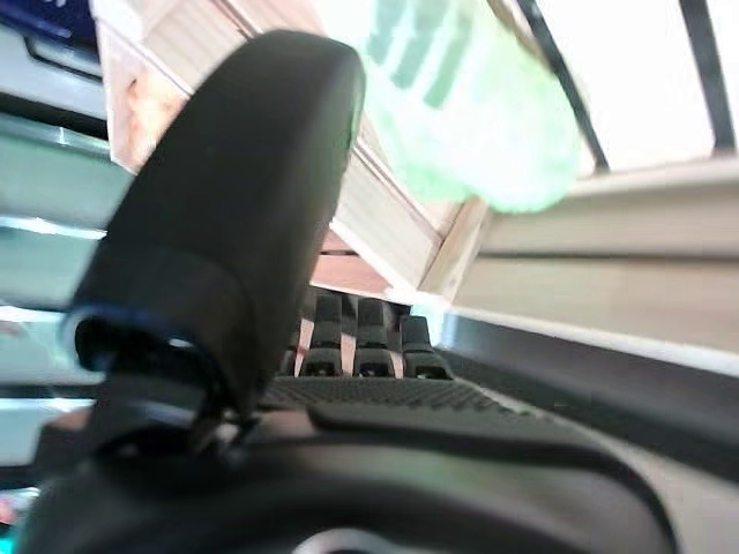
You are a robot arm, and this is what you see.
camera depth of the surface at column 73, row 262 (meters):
1.4
